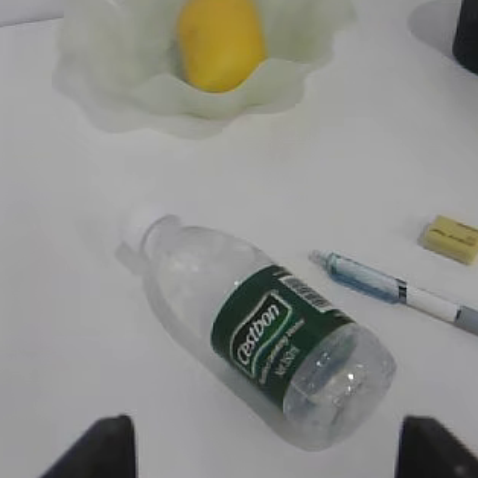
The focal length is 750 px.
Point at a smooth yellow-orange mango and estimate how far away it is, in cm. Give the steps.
Pixel: (218, 28)
Opposite edges: (180, 46), (261, 29)
Apparent size = √((261 - 180)² + (46 - 29)²) = 83 px
True size ≈ 6.1 cm
Depth = focal length · true size / apparent size = 750 · 6.1 / 83 = 55.1 cm
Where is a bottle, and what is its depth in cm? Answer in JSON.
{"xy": [299, 350], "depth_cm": 35.5}
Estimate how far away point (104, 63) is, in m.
0.554
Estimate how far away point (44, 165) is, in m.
0.528
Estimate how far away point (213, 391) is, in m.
0.403
